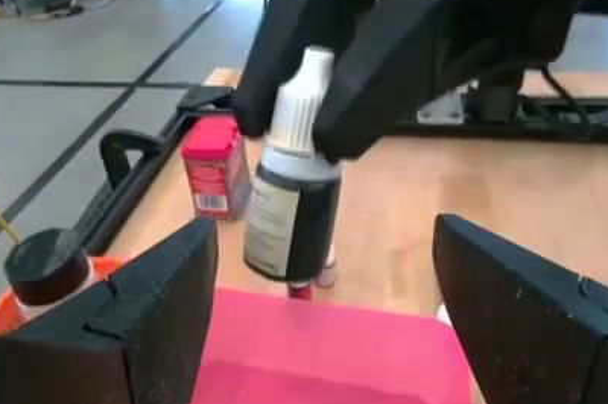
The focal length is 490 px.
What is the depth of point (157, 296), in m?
0.069
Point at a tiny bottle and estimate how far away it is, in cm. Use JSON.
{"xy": [292, 208], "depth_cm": 10.1}
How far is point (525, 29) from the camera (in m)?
0.128
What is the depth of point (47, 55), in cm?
315.6
